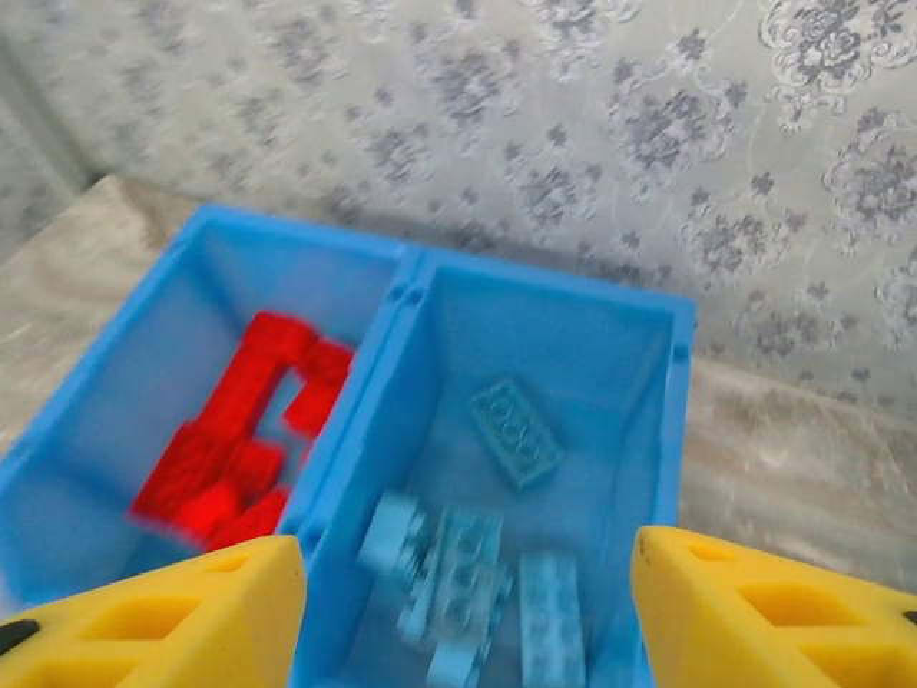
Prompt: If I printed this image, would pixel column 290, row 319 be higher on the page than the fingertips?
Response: Yes.

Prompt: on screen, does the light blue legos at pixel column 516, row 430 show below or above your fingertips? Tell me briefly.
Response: The light blue legos at pixel column 516, row 430 appears above the fingertips in the picture.

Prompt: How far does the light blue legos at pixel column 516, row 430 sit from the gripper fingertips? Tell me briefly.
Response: 283 mm from the fingertips.

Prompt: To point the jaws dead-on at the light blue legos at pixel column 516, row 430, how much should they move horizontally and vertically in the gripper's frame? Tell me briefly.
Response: The gripper should go 37 mm right and 139 mm down.

